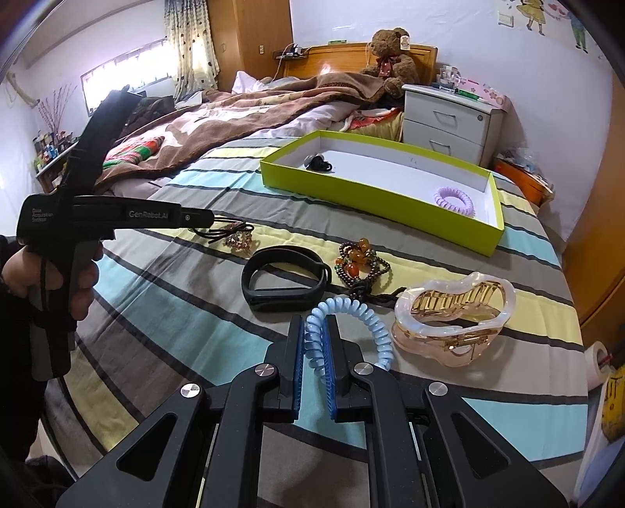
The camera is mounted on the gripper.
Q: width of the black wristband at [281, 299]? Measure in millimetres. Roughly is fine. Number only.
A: 68
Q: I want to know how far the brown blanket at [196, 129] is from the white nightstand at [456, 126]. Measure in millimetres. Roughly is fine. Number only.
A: 1012
